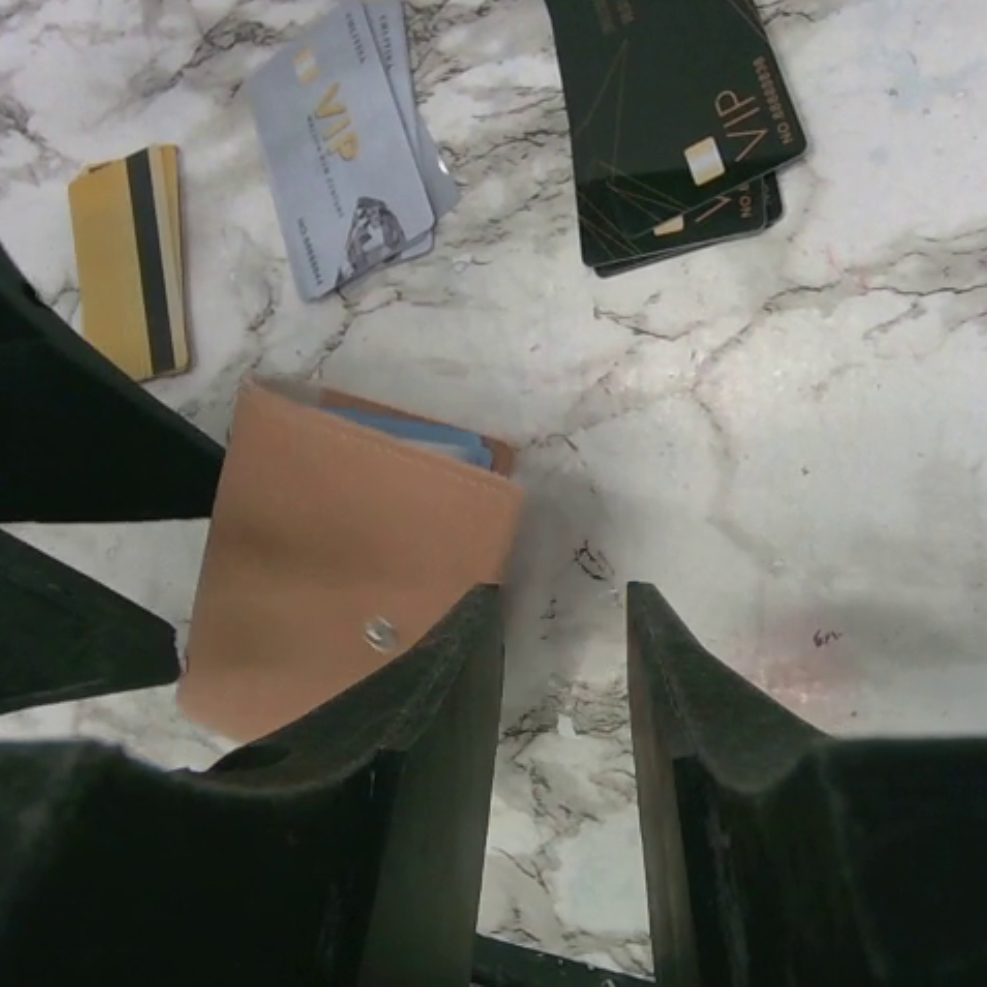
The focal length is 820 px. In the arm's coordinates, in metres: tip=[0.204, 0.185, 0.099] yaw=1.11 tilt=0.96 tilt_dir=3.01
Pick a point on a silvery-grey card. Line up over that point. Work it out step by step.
Silvery-grey card: at (338, 150)
Spot straight below the gripper: (701, 567)
Gap right in the image ~ -0.120 m
Gap up in the image ~ 0.136 m
Image right, in the arm's axes = (cos(yaw), sin(yaw)) = (cos(1.11), sin(1.11)) = (0.445, 0.896)
Image up, in the arm's axes = (-sin(yaw), cos(yaw)) = (-0.896, 0.445)
Move = gap right * image right + gap up * image up = -0.120 * (0.445, 0.896) + 0.136 * (-0.896, 0.445) = (-0.175, -0.047) m
Goal = tip + move = (0.204, 0.185) + (-0.175, -0.047) = (0.029, 0.138) m
Distance to move = sqrt((-0.175)**2 + (-0.047)**2) = 0.181 m
Lined up before moving (within 0.02 m)? 0.181 >= 0.02, so no
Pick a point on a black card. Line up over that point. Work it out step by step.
Black card: at (679, 106)
Spot straight below the gripper: (701, 567)
Gap right in the image ~ -0.002 m
Gap up in the image ~ 0.126 m
Image right, in the arm's axes = (cos(yaw), sin(yaw)) = (cos(1.11), sin(1.11)) = (0.445, 0.896)
Image up, in the arm's axes = (-sin(yaw), cos(yaw)) = (-0.896, 0.445)
Move = gap right * image right + gap up * image up = -0.002 * (0.445, 0.896) + 0.126 * (-0.896, 0.445) = (-0.114, 0.054) m
Goal = tip + move = (0.204, 0.185) + (-0.114, 0.054) = (0.090, 0.239) m
Distance to move = sqrt((-0.114)**2 + 0.054**2) = 0.126 m
Lined up before moving (within 0.02 m)? 0.126 >= 0.02, so no
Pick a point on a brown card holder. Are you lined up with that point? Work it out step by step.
Brown card holder: at (352, 532)
Spot straight below the gripper: (701, 567)
Gap right in the image ~ -0.070 m
Gap up in the image ~ 0.011 m
Image right, in the arm's axes = (cos(yaw), sin(yaw)) = (cos(1.11), sin(1.11)) = (0.445, 0.896)
Image up, in the arm's axes = (-sin(yaw), cos(yaw)) = (-0.896, 0.445)
Move = gap right * image right + gap up * image up = -0.070 * (0.445, 0.896) + 0.011 * (-0.896, 0.445) = (-0.041, -0.058) m
Goal = tip + move = (0.204, 0.185) + (-0.041, -0.058) = (0.163, 0.127) m
Distance to move = sqrt((-0.041)**2 + (-0.058)**2) = 0.071 m
Lined up (within 0.02 m)? 0.071 >= 0.02, so no
